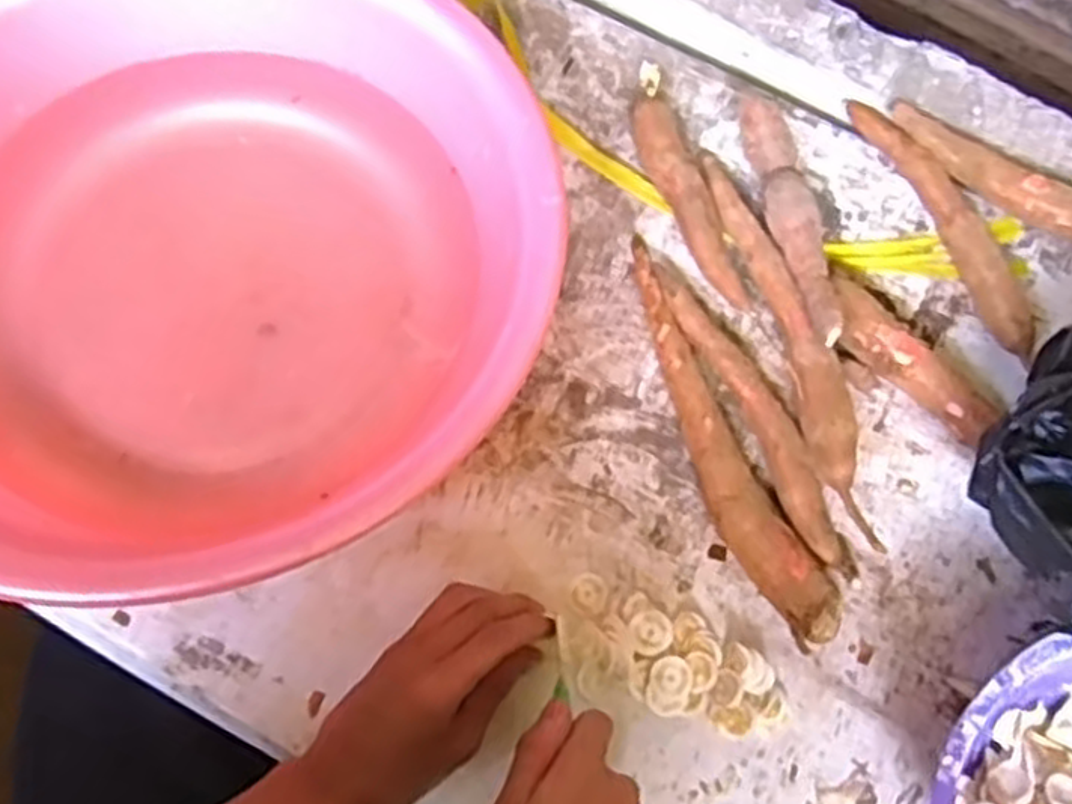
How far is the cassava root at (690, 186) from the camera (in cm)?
67.0
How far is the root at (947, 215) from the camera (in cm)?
67.7
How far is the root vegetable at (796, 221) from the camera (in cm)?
65.7
